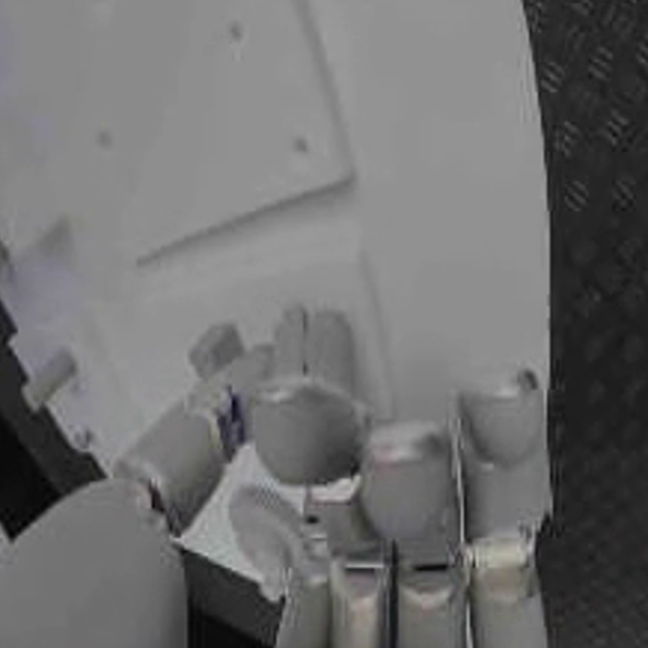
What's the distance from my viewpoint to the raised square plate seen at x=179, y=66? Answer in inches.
4.4 in

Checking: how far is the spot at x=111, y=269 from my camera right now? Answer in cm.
18.3 cm

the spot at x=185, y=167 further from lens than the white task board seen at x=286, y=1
yes

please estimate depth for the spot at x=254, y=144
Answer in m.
0.114 m

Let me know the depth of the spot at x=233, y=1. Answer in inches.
3.8 in

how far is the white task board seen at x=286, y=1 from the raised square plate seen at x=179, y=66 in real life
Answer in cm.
3.9 cm

